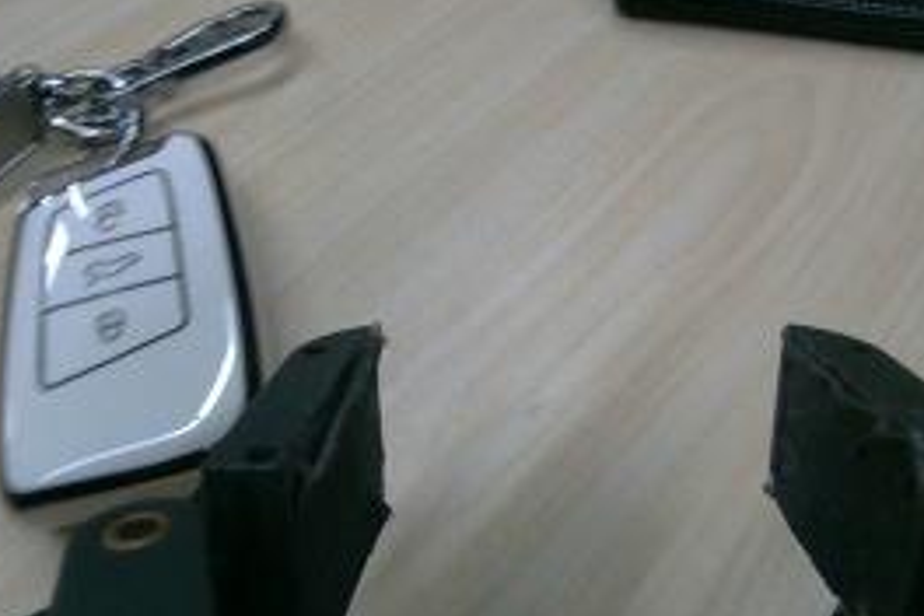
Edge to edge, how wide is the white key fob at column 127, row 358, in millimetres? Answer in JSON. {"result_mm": 38}
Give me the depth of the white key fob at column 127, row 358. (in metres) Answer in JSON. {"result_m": 0.117}
